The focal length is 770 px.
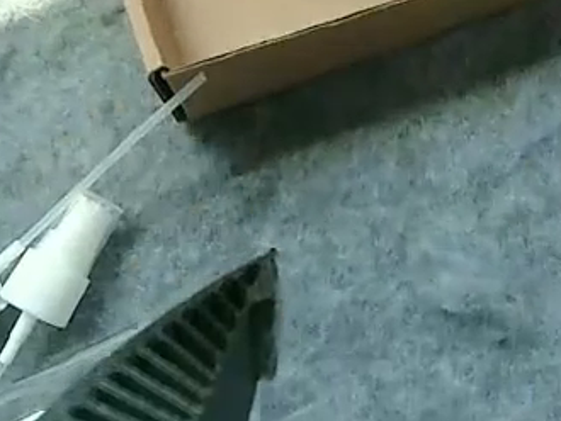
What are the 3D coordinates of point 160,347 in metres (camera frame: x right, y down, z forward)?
(-0.017, 0.019, 0.111)

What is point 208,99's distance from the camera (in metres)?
0.246

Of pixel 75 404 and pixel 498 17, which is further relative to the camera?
pixel 498 17

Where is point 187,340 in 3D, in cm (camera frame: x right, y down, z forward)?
(-1.3, 1.9, 11.3)

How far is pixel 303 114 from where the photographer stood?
10.18 inches

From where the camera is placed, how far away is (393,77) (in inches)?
10.15

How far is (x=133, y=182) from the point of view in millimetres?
260

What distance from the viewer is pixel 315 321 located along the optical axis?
0.793 feet

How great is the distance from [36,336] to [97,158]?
6.2 cm

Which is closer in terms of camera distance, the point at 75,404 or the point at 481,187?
the point at 75,404

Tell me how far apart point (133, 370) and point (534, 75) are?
191 millimetres

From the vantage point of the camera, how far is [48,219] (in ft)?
0.809

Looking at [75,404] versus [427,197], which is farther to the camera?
[427,197]

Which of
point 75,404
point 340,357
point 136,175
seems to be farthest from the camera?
point 136,175

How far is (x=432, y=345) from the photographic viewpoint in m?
0.236

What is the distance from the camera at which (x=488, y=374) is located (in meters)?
0.232

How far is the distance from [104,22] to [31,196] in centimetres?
6.8

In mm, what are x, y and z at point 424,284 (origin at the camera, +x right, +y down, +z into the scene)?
(45, 23, 240)

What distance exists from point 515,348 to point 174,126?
0.132 m

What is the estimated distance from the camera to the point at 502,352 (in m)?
0.233

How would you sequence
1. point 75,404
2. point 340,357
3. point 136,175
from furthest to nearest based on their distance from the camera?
point 136,175
point 340,357
point 75,404

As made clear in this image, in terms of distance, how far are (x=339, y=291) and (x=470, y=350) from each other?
43 millimetres

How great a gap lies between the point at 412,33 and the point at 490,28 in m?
0.030
